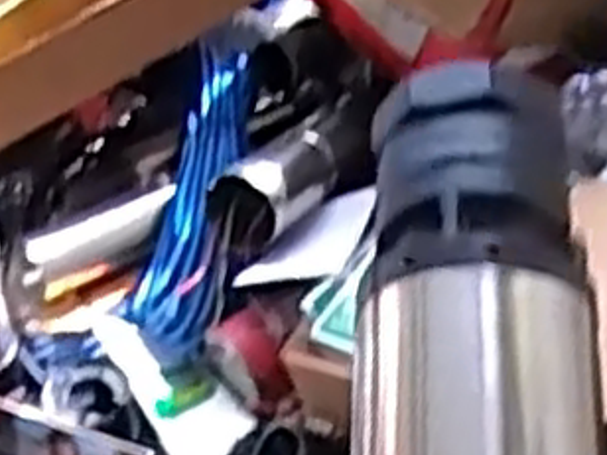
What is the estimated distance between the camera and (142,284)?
1235 millimetres

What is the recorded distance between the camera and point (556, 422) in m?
0.338

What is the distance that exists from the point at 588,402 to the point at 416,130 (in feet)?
0.301

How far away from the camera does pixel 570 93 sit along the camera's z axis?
1129 millimetres

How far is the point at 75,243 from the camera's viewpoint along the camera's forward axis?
1252 millimetres

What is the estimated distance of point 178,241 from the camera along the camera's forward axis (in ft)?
4.056

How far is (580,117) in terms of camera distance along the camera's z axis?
1140mm

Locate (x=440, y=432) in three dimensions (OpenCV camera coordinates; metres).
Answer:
(0.033, 0.050, 0.335)

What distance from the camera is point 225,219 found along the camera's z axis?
122.6 centimetres

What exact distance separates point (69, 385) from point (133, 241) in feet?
0.592

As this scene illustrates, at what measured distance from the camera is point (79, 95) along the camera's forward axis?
4.196ft

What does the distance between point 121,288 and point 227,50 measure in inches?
10.97

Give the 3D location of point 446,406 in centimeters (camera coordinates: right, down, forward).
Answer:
(3.5, 4.4, 33.9)

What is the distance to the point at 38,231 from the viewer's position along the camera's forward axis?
1275mm

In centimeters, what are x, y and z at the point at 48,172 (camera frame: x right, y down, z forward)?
(-25.0, -5.4, 131.9)

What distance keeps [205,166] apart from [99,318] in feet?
0.564
